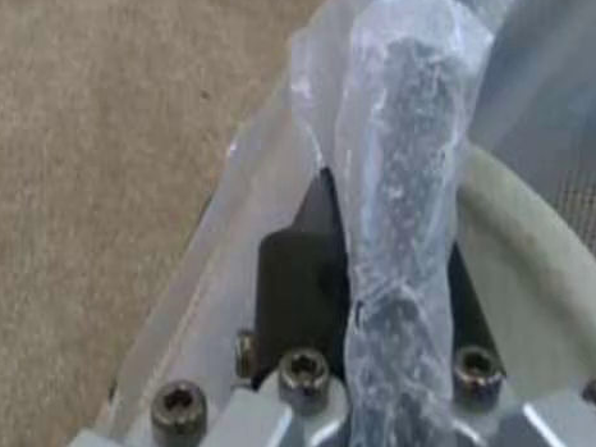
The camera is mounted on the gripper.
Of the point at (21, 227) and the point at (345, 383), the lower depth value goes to the point at (345, 383).
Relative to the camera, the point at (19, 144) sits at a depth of 48.4 cm.
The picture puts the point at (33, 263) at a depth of 43.3 cm.
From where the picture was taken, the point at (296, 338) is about 10.3 cm away.
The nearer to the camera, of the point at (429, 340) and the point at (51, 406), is the point at (429, 340).
